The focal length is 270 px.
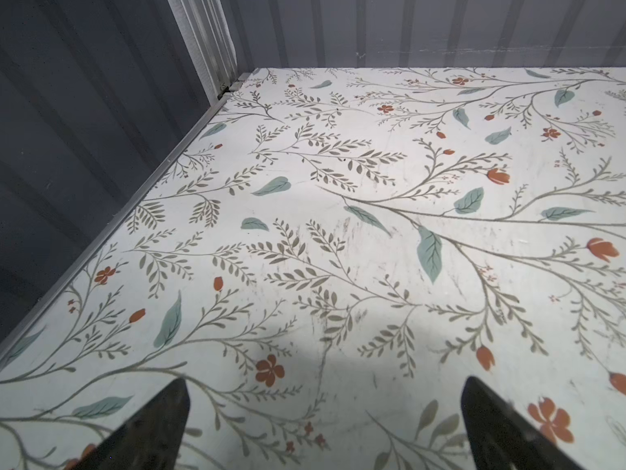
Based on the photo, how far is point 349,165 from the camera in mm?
233

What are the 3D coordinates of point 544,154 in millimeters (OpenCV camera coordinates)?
(182, -59, 209)

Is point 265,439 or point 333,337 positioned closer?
point 265,439

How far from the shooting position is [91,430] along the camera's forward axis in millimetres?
139

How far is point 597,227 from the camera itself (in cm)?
16.4

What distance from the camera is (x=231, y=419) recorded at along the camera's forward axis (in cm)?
13.2

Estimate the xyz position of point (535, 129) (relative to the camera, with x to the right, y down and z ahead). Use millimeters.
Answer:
(191, -84, 228)

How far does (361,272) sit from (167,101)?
341 mm

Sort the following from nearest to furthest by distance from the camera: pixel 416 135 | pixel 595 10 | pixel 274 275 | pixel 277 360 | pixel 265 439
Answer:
pixel 265 439
pixel 277 360
pixel 274 275
pixel 416 135
pixel 595 10

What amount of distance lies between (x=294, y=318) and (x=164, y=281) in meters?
0.094

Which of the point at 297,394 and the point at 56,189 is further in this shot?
the point at 56,189

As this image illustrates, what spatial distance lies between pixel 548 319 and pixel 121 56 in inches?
16.63

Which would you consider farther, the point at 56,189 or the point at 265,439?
the point at 56,189

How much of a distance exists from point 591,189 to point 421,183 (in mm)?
113

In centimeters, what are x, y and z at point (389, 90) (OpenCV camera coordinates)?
(8.5, -14.8, 30.0)

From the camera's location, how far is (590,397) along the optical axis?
0.115 metres

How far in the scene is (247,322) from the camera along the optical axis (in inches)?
6.33

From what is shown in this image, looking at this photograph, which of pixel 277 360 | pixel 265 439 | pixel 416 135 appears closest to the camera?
pixel 265 439

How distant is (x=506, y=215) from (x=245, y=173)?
205 millimetres

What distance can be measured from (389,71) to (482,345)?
0.303 m

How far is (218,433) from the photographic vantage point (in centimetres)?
13.0

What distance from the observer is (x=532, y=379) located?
0.123 meters

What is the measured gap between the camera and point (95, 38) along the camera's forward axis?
276 mm
